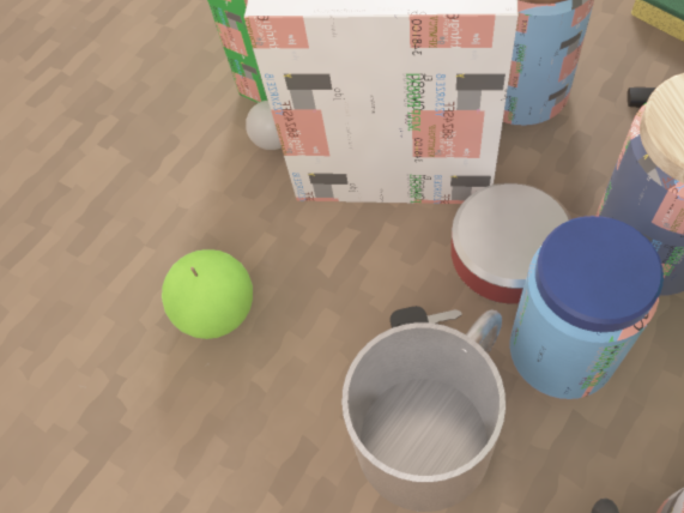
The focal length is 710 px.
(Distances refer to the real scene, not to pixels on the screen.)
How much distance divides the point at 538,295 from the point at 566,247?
3.0 cm

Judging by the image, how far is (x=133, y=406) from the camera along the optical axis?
1.623 ft

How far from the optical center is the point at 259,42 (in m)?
0.413

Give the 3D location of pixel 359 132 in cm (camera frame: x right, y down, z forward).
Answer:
(1.2, -8.4, 47.8)

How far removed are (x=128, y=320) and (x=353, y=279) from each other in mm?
168

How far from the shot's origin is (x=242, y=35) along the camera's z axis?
541 millimetres

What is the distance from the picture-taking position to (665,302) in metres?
0.491

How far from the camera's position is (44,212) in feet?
1.909

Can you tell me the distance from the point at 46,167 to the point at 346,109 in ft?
0.960

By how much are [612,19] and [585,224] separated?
321 mm

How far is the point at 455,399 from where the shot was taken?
47.0 cm

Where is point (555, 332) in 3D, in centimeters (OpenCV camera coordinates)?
(11.6, 4.1, 38.5)

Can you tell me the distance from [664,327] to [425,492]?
21.5cm

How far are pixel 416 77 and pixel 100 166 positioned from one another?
30.4 cm

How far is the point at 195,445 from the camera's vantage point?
1.566 feet

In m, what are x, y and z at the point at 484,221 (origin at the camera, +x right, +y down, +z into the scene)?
(0.100, -0.025, 0.496)

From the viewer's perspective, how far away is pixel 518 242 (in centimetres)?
48.5

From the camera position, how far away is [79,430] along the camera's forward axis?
0.491 metres
